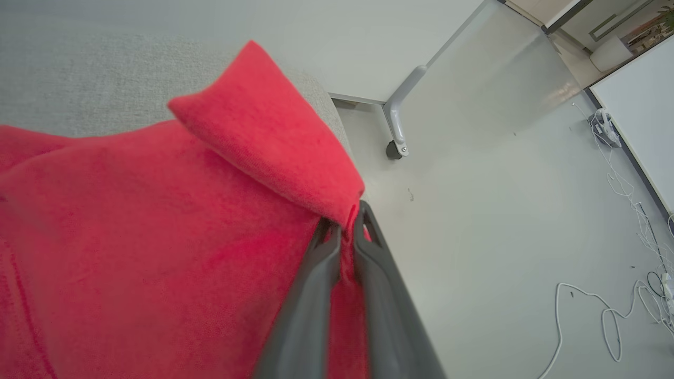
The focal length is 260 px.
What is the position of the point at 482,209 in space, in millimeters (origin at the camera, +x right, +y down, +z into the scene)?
(543, 80, 962)

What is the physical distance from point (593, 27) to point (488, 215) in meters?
3.508

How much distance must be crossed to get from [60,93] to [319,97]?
0.819ft

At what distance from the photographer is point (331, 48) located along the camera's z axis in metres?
0.620

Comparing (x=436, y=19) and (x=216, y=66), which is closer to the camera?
(x=216, y=66)

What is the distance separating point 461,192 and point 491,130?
1.699ft

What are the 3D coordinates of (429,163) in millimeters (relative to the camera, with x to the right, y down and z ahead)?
(335, -87, 938)

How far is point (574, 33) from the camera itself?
287.0cm

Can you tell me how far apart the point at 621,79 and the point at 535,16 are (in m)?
1.085

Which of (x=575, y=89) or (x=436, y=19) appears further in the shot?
(x=575, y=89)

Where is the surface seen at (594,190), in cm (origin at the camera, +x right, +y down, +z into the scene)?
(163.2, 1.3, 158.5)

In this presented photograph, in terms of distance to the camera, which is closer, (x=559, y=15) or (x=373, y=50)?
(x=373, y=50)

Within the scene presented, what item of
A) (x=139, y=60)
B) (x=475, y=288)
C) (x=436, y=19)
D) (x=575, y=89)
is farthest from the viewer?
(x=575, y=89)

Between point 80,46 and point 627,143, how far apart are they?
335.2 centimetres

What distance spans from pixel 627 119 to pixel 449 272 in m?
2.692

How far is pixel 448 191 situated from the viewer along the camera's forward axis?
3.027 feet

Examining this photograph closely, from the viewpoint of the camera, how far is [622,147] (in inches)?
86.09

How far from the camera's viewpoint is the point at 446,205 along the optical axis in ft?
2.912

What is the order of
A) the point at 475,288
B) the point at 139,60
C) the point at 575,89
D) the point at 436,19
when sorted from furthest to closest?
the point at 575,89, the point at 475,288, the point at 436,19, the point at 139,60

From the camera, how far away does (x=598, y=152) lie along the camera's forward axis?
6.429 ft

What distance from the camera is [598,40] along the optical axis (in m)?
2.854

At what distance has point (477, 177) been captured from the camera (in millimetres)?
1038

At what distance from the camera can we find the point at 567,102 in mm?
2124
